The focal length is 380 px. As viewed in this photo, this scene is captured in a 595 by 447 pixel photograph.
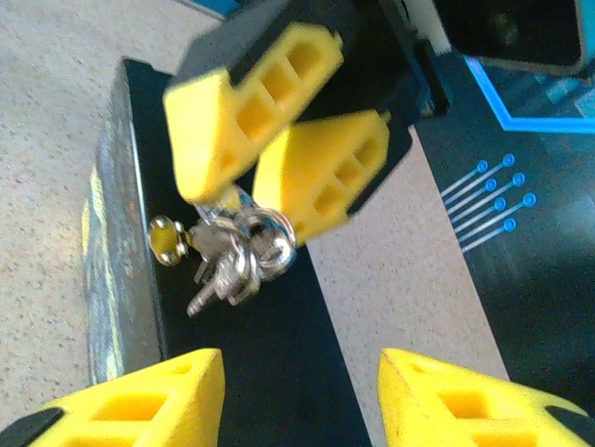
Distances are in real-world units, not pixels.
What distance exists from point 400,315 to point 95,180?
0.36 metres

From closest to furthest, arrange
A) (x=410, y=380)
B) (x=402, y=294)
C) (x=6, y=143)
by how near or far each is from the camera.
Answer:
(x=410, y=380)
(x=6, y=143)
(x=402, y=294)

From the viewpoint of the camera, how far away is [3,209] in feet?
0.99

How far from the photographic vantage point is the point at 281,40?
107 mm

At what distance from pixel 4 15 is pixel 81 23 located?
0.07 m

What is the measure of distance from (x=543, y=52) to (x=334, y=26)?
0.188 ft

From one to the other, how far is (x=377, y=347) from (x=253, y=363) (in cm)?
29.8

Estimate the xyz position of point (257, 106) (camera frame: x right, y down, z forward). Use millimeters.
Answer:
(-12, -34, 113)

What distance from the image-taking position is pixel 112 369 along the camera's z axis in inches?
7.93

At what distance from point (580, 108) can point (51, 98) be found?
0.63 meters

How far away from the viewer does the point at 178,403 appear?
0.07 m

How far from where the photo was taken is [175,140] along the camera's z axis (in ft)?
0.40

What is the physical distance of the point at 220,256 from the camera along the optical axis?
0.11 m

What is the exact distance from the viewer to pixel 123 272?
0.618 feet

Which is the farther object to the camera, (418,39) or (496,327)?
(496,327)

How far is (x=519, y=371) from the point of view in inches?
19.69

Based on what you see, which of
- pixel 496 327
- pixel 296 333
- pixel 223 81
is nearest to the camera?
pixel 223 81

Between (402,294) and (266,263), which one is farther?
(402,294)

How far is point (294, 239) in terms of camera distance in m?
0.11

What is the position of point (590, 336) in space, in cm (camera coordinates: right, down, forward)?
(34.2, 13.1, 44.2)

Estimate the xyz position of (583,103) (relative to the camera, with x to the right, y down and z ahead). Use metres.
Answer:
(0.375, -0.156, 0.498)

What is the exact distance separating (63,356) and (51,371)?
1.2 centimetres

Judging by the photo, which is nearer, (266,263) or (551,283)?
(266,263)
